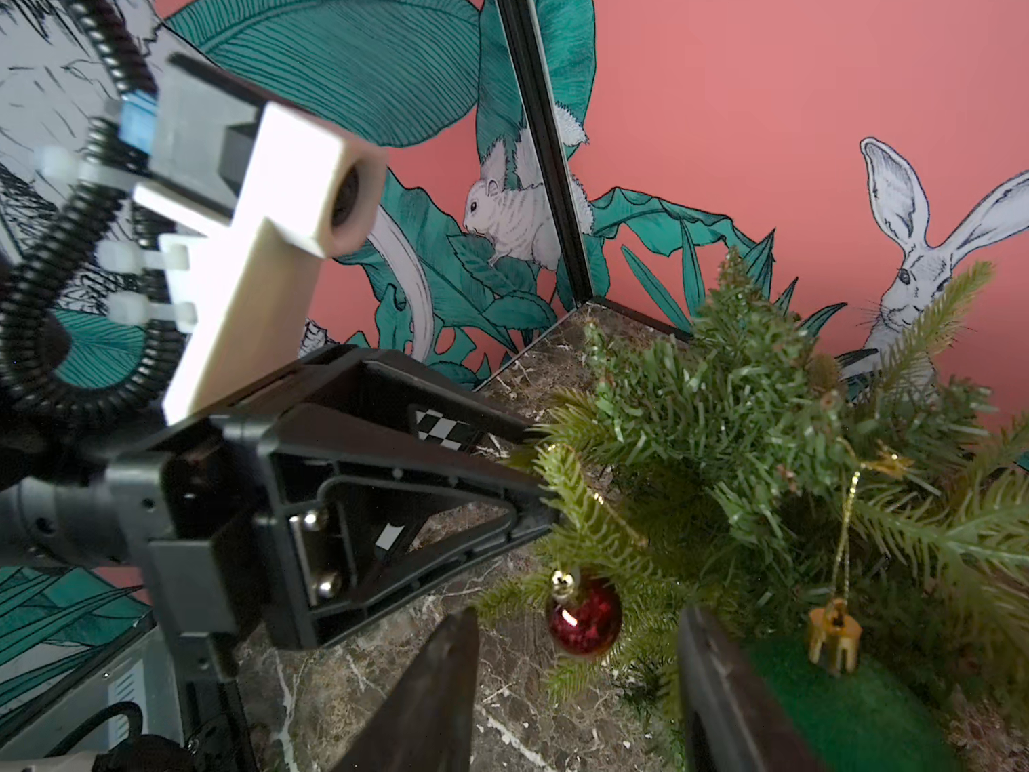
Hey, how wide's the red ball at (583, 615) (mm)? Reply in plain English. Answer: From the image, the width of the red ball at (583, 615) is estimated at 27 mm.
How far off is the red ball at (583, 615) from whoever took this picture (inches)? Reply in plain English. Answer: The distance from the camera to the red ball at (583, 615) is 6.3 in.
